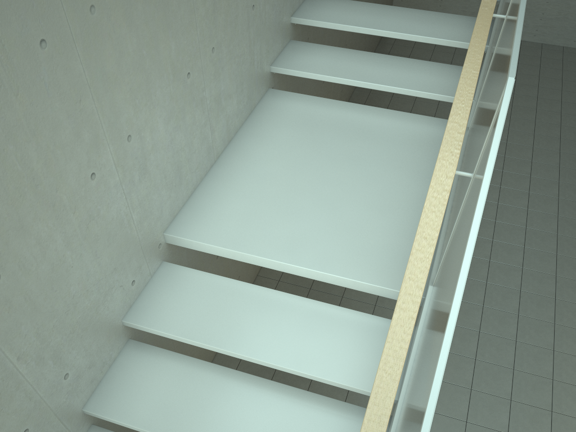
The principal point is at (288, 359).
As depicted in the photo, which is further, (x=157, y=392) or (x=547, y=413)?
(x=547, y=413)

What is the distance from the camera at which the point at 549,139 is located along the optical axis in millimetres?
6134

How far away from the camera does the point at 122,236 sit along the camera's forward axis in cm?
238

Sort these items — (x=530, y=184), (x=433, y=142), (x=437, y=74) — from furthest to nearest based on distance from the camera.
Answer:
1. (x=530, y=184)
2. (x=437, y=74)
3. (x=433, y=142)

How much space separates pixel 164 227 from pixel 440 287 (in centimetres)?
161

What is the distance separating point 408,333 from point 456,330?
2.96m

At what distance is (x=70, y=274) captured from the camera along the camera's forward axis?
2.08 m

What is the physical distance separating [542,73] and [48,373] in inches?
323

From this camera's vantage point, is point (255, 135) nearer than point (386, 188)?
No

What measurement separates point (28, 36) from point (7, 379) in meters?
1.21

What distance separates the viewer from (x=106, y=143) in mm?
2076

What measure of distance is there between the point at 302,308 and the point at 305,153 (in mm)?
1242

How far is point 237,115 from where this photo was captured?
3.28 meters

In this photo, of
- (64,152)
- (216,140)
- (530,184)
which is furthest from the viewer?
(530,184)

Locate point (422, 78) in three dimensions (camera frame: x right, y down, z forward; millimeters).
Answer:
(990, -2062, 3512)

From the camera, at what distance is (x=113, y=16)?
6.26 ft

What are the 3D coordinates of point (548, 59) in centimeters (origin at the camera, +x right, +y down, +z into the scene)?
(403, -463, 738)

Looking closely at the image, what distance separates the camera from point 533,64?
7.28 metres

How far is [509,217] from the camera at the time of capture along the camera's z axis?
5.26 meters

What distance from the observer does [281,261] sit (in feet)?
8.62

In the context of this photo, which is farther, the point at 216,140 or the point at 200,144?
the point at 216,140

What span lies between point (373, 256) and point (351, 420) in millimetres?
921

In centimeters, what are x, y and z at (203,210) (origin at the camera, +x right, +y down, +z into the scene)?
(-51, -90, 287)
